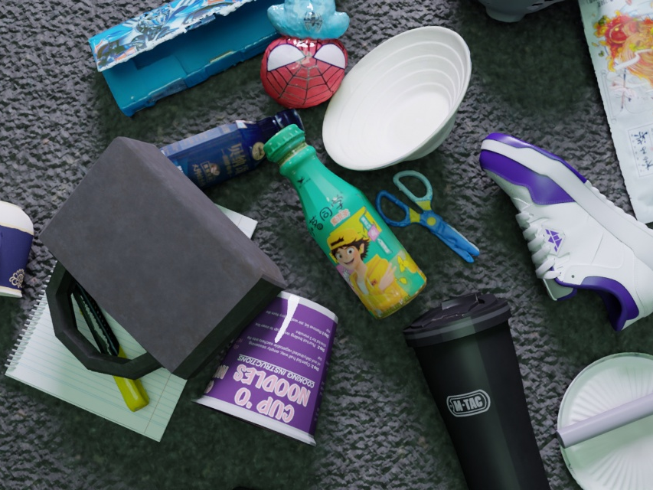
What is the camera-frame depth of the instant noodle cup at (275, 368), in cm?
68.5
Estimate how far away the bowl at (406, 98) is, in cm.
72.6
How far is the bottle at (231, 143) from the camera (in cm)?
73.9
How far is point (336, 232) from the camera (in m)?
0.673
